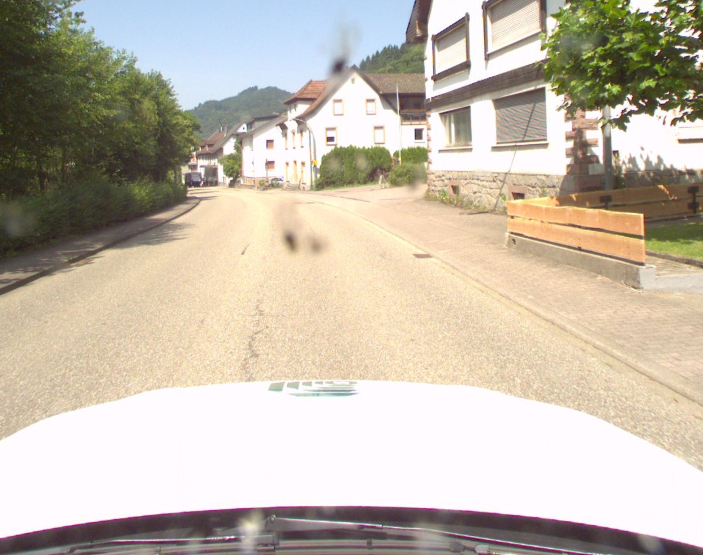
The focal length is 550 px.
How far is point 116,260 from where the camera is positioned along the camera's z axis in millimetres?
10896

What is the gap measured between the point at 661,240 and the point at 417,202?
44.3 feet

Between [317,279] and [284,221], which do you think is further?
[284,221]

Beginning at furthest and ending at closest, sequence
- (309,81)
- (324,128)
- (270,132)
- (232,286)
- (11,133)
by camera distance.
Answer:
(270,132)
(309,81)
(324,128)
(11,133)
(232,286)

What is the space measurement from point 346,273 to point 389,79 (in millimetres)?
51707

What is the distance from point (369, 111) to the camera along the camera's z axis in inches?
2080

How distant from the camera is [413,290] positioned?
748cm

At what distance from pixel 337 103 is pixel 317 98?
10.6 feet

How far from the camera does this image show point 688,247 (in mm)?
7930

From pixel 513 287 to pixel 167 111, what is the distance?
35.9m

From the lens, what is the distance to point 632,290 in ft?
22.6

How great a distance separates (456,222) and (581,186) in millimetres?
3430

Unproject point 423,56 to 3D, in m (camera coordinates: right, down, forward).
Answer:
(2.85, -8.68, 21.05)

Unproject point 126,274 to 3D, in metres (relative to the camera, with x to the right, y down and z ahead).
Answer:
(-3.79, -0.04, 9.07)

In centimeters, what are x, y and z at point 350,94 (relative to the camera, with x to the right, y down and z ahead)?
(-13, -1764, 5171)

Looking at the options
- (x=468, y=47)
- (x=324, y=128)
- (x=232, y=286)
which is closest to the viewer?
(x=232, y=286)

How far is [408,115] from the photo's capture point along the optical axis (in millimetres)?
57311

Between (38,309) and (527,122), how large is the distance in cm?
1254

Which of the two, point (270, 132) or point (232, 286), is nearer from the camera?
point (232, 286)

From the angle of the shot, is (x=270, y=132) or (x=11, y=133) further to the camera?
(x=270, y=132)

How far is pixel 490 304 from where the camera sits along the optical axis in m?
6.73

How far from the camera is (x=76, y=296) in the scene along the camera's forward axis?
24.9 ft

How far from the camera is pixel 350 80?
169ft
